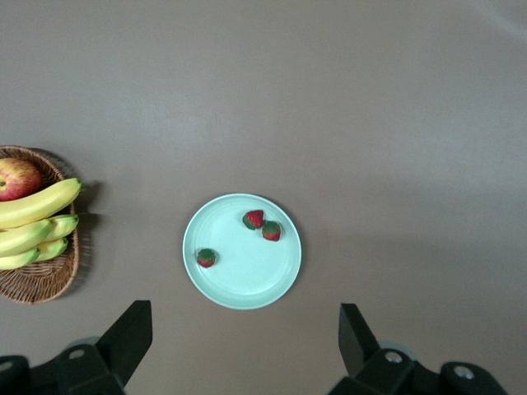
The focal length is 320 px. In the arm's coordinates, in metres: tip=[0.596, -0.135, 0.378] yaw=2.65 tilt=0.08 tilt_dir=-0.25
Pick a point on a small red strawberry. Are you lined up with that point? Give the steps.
Small red strawberry: pixel (206, 255)
Where the gripper would land: (276, 214)
Offset right in the picture ≈ -0.118 m
Offset up in the picture ≈ -0.067 m
Picture right, in the arm's axes = (cos(yaw), sin(yaw)) = (cos(2.65), sin(2.65)) = (-0.882, 0.472)
Picture up, in the arm's axes = (-sin(yaw), cos(yaw)) = (-0.472, -0.882)
Move = offset right · picture right + offset up · picture up = -0.118 · (-0.882, 0.472) + (-0.067) · (-0.472, -0.882) = (0.136, 0.003) m
New position = tip + move = (0.596, -0.135) + (0.136, 0.003) = (0.732, -0.132) m
Length of the move = √(0.136² + 0.003²) = 0.136 m
Lined up (within 0.02 m)? 0.136 ≥ 0.02, so no
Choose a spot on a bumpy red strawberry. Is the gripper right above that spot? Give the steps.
Bumpy red strawberry: pixel (253, 218)
Where the gripper would land: (276, 214)
Offset right in the picture ≈ -0.037 m
Offset up in the picture ≈ -0.004 m
Picture right, in the arm's axes = (cos(yaw), sin(yaw)) = (cos(2.65), sin(2.65)) = (-0.882, 0.472)
Picture up, in the arm's axes = (-sin(yaw), cos(yaw)) = (-0.472, -0.882)
Move = offset right · picture right + offset up · picture up = -0.037 · (-0.882, 0.472) + (-0.004) · (-0.472, -0.882) = (0.035, -0.014) m
New position = tip + move = (0.596, -0.135) + (0.035, -0.014) = (0.631, -0.149) m
Length of the move = √(0.035² + (-0.014)²) = 0.038 m
Lined up (within 0.02 m)? 0.038 ≥ 0.02, so no
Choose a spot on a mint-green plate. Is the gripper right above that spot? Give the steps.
Mint-green plate: pixel (255, 269)
Where the gripper would land: (276, 214)
Offset right in the picture ≈ -0.038 m
Offset up in the picture ≈ -0.097 m
Picture right, in the arm's axes = (cos(yaw), sin(yaw)) = (cos(2.65), sin(2.65)) = (-0.882, 0.472)
Picture up, in the arm's axes = (-sin(yaw), cos(yaw)) = (-0.472, -0.882)
Move = offset right · picture right + offset up · picture up = -0.038 · (-0.882, 0.472) + (-0.097) · (-0.472, -0.882) = (0.079, 0.068) m
New position = tip + move = (0.596, -0.135) + (0.079, 0.068) = (0.675, -0.067) m
Length of the move = √(0.079² + 0.068²) = 0.104 m
Lined up (within 0.02 m)? 0.104 ≥ 0.02, so no
